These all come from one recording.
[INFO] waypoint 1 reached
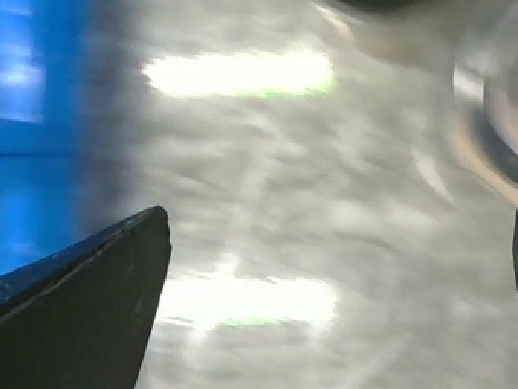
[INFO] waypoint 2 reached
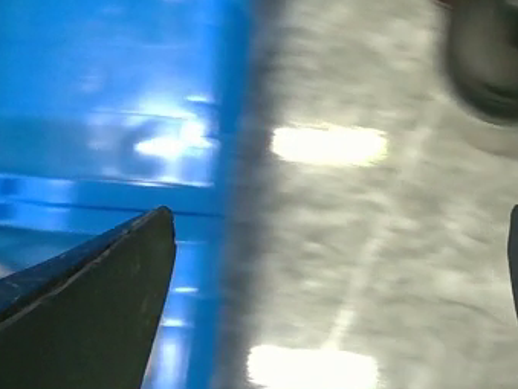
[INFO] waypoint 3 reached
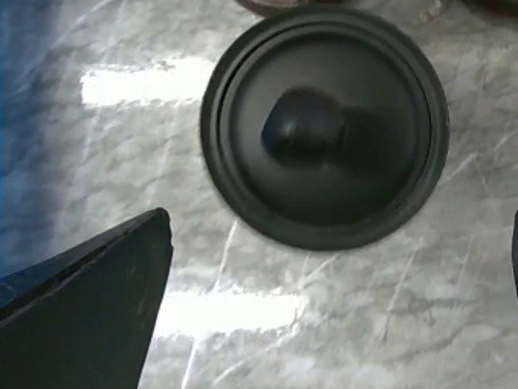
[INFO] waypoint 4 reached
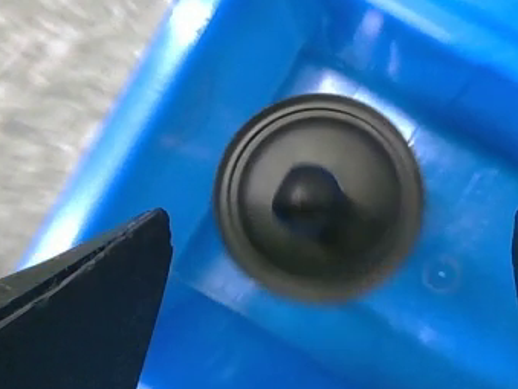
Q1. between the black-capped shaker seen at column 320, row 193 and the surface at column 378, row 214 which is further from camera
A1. The surface at column 378, row 214, it's more distant.

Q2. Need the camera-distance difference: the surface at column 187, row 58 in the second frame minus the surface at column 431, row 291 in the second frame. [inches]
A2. The surface at column 187, row 58 in the second frame is 2.2 inches farther back.

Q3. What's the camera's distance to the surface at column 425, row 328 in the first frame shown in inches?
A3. Approximately 10.8 inches.

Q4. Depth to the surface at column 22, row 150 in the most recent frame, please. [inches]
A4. I'd say 12.3 inches.

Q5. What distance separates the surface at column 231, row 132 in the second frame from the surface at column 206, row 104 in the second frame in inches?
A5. Around 1.0 inches.

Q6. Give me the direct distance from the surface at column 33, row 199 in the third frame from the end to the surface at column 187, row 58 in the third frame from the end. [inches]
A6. 5.6 inches or so.

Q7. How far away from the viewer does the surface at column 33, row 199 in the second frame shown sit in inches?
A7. The camera is 10.7 inches from the surface at column 33, row 199 in the second frame shown.

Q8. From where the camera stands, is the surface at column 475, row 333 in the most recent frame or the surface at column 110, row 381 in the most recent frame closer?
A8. I'd say the surface at column 110, row 381 in the most recent frame.

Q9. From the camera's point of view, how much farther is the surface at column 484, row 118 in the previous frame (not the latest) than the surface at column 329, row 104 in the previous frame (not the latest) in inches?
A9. It's 5.1 inches deeper.

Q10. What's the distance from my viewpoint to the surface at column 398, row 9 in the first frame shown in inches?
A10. Roughly 6.7 inches.

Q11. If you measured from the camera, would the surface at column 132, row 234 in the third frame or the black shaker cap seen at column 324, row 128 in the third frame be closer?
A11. Pretty sure it's the black shaker cap seen at column 324, row 128 in the third frame.

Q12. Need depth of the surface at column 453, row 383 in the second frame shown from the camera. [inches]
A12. The depth is 12.4 inches.

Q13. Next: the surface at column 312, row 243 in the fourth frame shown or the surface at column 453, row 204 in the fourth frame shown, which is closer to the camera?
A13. The surface at column 312, row 243 in the fourth frame shown, it seems.

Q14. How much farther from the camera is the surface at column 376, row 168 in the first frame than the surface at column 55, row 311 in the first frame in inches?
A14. I'd say 6.6 inches.

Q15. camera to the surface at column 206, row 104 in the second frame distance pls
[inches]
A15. It's about 12.3 inches away.

